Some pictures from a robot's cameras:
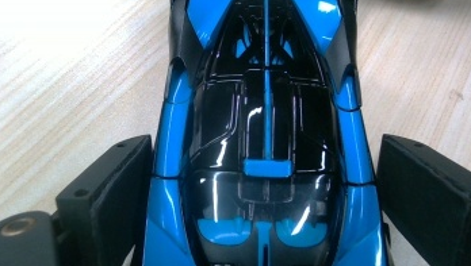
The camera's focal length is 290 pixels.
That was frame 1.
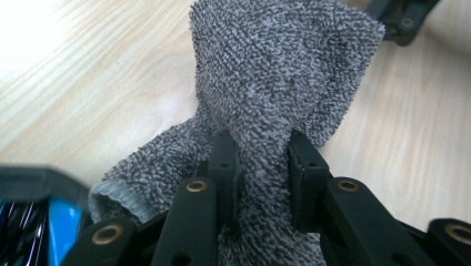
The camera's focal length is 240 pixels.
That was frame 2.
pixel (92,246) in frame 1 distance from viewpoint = 61 millimeters
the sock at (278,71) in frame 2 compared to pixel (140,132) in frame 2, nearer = the sock at (278,71) in frame 2
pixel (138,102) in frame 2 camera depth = 153 millimeters
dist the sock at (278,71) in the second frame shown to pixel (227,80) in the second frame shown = 20 millimeters
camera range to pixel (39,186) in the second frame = 97 millimeters
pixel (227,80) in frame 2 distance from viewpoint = 94 millimeters
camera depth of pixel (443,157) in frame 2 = 179 millimeters
